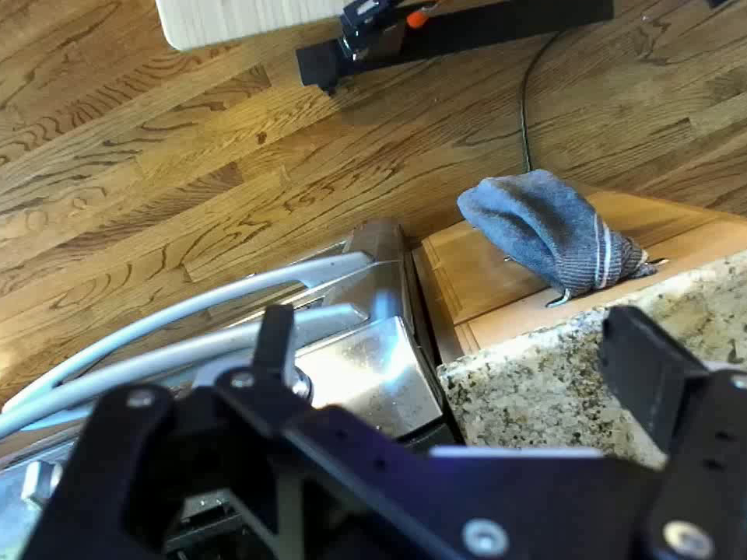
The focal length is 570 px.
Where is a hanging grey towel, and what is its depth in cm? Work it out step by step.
Pixel: (544, 226)
Endpoints: (529, 268), (585, 201)
Span in pixels = √((585 − 529)² + (268 − 201)²) = 87 px
Real span ≈ 10.3 cm
Depth = focal length × real span / span in pixels = 570 × 10.3 / 87 = 67.5 cm
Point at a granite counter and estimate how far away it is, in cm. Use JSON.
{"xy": [544, 390], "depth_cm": 50.4}
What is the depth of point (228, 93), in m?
1.272
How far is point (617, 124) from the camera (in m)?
1.255
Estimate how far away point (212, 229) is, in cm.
135.7
